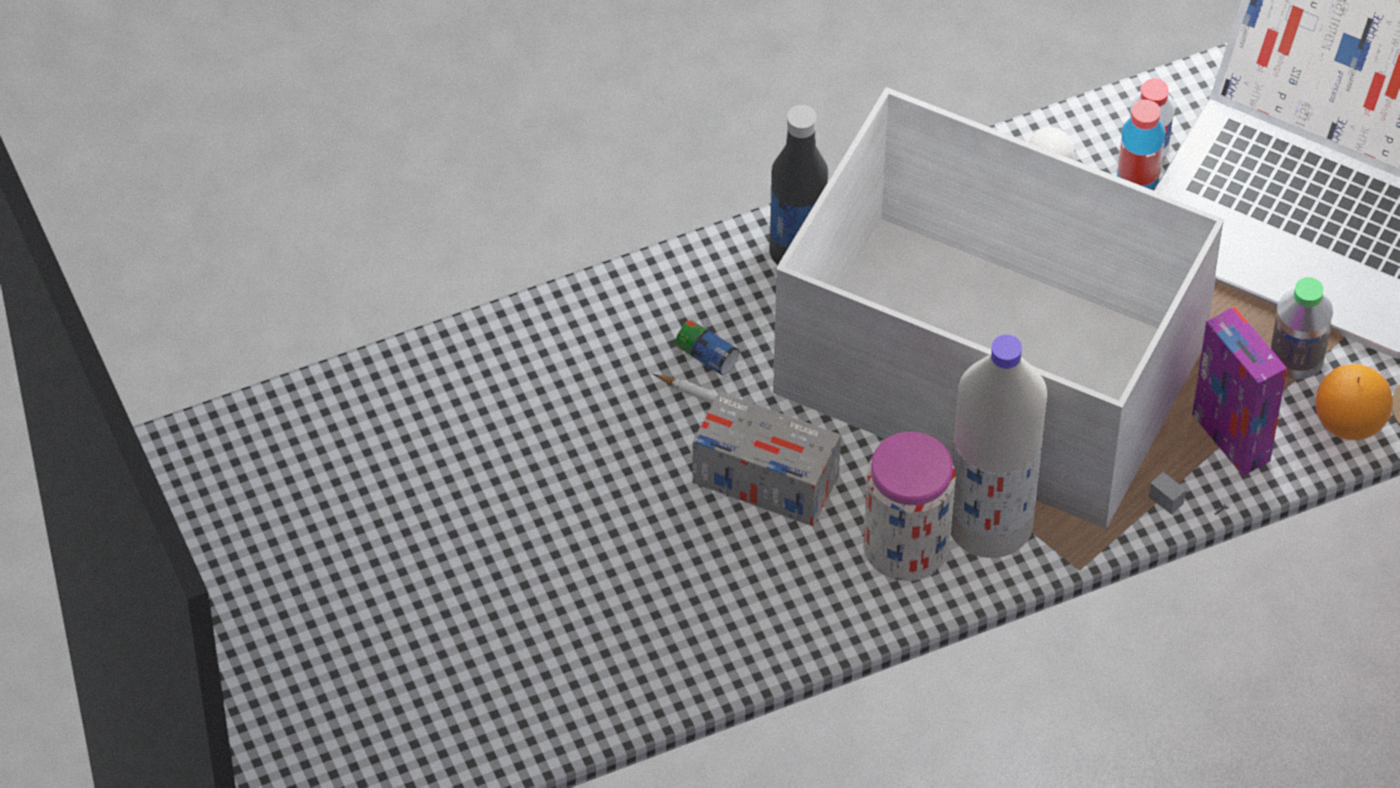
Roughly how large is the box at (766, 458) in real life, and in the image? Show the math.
Real size ≈ 15.0 cm
Edge pixels: (697, 434), (834, 483)
Size in pixels = √((834 − 697)² + (483 − 434)²) = 145 px
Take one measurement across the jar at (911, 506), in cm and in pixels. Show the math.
Real size ≈ 8.7 cm
Edge pixels: (865, 503), (952, 509)
Size in pixels = √((952 − 865)² + (509 − 503)²) = 87 px
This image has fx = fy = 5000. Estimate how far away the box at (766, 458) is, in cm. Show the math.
Distance from the camera = focal length × real size / size in pixels = 5000 × 15.0 / 145 = 517.2 cm
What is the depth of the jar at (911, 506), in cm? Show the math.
Distance from the camera = focal length × real size / size in pixels = 5000 × 8.7 / 87 = 500.0 cm
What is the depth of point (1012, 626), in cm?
618.2
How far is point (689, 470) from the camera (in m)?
5.171
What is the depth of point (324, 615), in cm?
506.8
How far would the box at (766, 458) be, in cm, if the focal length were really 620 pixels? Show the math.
Distance from the camera = focal length × real size / size in pixels = 620 × 15.0 / 145 = 64.1 cm
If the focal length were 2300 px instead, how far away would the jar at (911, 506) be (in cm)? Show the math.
Distance from the camera = focal length × real size / size in pixels = 2300 × 8.7 / 87 = 230.0 cm
